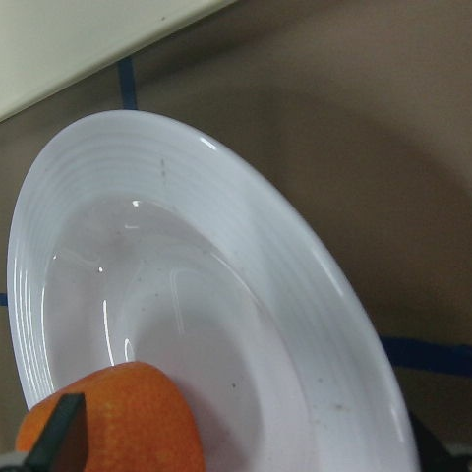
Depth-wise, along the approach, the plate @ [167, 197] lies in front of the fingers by 0.6 cm.
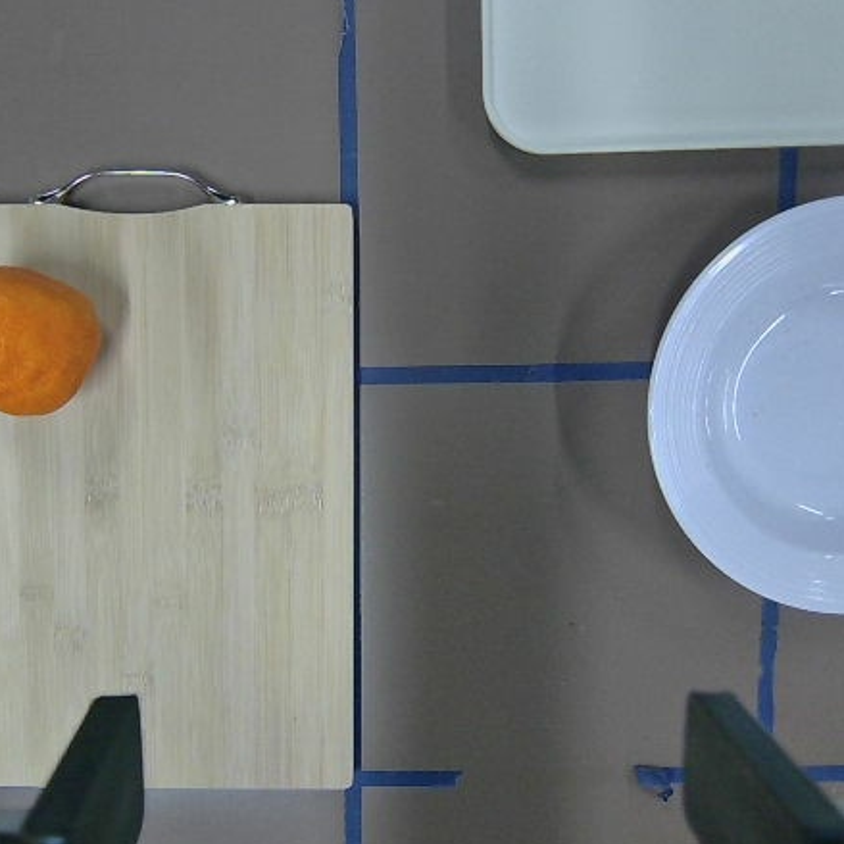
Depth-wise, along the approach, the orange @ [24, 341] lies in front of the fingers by 27.0 cm.
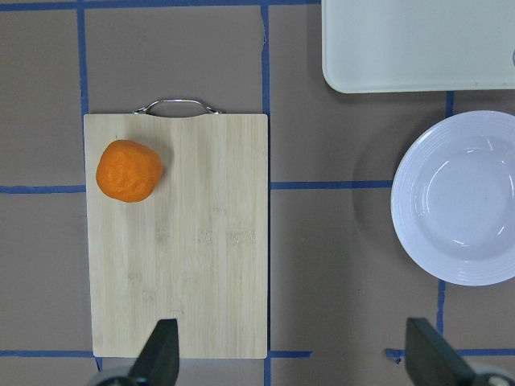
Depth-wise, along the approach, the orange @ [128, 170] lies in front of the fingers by 27.0 cm.
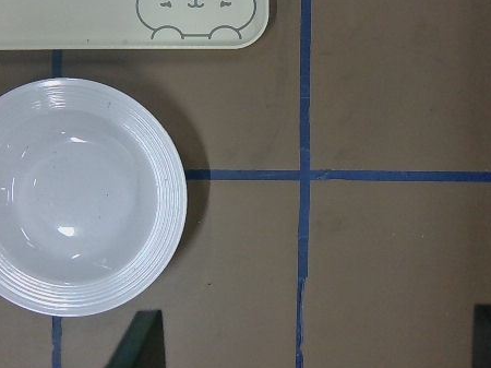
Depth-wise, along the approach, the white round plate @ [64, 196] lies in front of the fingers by 33.7 cm.
